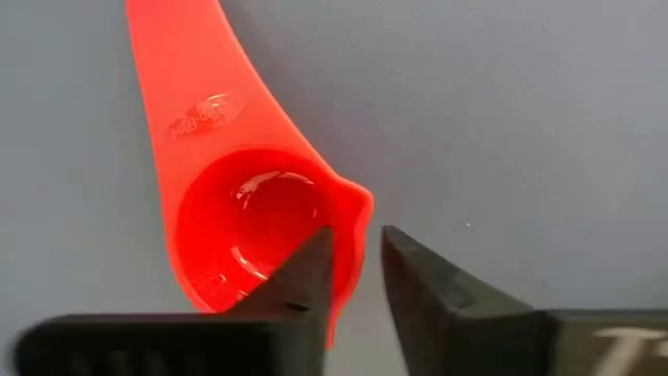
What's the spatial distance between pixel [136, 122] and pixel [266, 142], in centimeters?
5.9
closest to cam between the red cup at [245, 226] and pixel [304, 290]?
pixel [304, 290]
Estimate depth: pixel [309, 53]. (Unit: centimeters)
11.7
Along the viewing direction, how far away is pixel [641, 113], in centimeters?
11.3
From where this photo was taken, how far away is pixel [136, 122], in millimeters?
125
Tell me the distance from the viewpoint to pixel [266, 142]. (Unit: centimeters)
10.2
